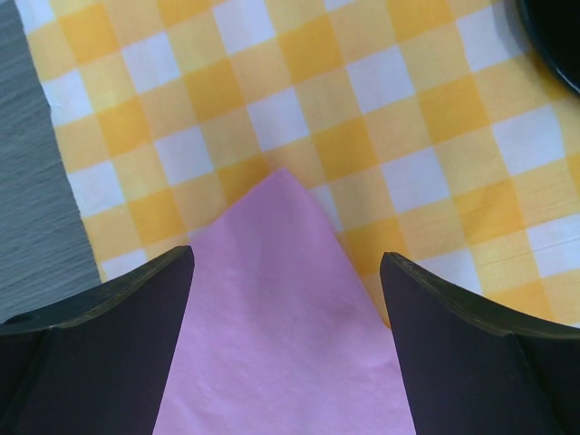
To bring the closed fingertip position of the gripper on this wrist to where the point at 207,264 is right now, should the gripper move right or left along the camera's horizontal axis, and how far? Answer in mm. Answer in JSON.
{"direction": "left", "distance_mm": 40}

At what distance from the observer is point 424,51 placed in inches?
6.38

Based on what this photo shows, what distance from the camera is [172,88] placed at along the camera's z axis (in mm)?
181

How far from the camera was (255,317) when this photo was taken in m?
0.182

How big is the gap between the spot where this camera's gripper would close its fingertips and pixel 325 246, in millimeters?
32

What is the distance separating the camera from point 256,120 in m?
0.176

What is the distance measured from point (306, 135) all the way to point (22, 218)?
0.560ft

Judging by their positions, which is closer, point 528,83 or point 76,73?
point 528,83

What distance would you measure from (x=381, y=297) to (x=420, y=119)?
0.286 ft

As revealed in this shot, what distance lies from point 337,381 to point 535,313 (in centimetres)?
9.9

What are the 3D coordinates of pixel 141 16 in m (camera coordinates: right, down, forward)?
(-0.076, -0.102, 0.179)

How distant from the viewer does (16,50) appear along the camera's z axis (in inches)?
7.69

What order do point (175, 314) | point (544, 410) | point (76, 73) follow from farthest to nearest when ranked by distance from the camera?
point (76, 73) → point (175, 314) → point (544, 410)

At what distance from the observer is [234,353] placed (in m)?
0.185

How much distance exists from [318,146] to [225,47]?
0.222 feet

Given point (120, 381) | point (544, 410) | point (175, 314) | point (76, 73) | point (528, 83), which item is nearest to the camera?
point (544, 410)

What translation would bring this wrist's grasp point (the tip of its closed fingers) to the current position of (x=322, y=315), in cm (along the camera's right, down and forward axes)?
(1.8, 3.1, 2.8)

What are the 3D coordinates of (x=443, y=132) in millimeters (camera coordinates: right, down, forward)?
(71, -39, 164)

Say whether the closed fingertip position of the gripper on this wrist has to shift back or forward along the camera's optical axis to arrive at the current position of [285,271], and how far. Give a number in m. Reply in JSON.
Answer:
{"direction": "forward", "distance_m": 0.029}

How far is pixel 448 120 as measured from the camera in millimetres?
163

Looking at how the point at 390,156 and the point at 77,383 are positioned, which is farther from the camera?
the point at 390,156

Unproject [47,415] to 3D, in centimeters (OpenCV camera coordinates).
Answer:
(-4.6, 3.8, 6.7)

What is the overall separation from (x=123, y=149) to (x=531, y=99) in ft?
0.653

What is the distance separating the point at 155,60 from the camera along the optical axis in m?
0.180

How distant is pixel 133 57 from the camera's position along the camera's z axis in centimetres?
18.2

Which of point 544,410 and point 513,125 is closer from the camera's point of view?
point 544,410

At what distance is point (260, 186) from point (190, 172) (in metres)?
0.038
